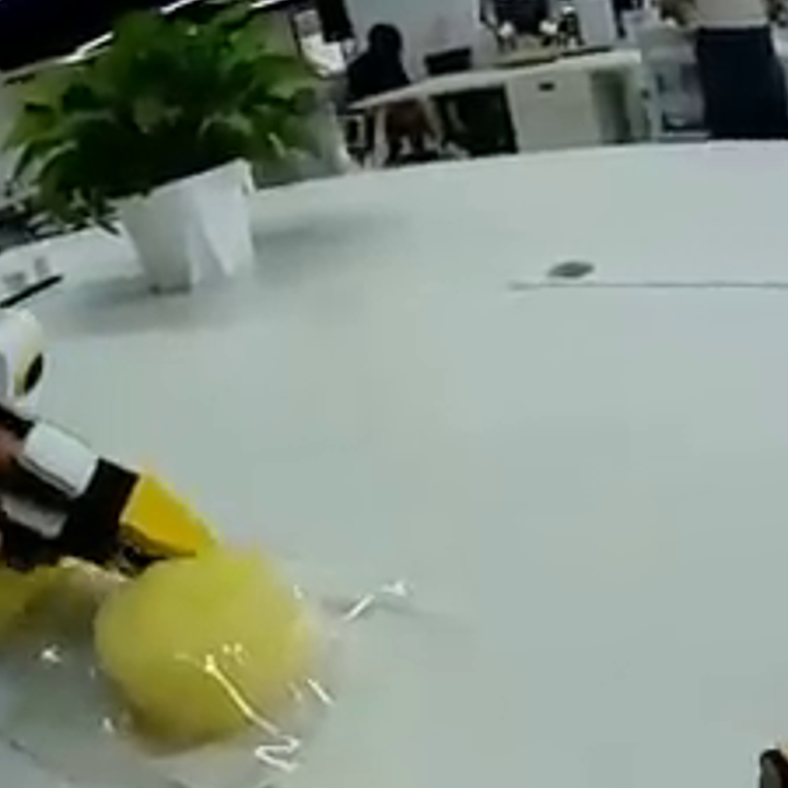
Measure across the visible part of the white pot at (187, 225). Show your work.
Actual span ≈ 13.5 cm
Edge pixels: (138, 250), (248, 214)
Apparent span = √((248 - 138)² + (250 - 214)²) = 116 px
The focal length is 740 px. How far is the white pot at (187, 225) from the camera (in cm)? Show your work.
Depth = focal length × actual span / apparent span = 740 × 13.5 / 116 = 86.1 cm
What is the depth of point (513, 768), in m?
0.21
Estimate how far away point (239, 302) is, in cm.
73.2
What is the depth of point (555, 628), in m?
0.26
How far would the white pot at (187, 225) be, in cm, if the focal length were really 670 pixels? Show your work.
Depth = focal length × actual span / apparent span = 670 × 13.5 / 116 = 78.0 cm
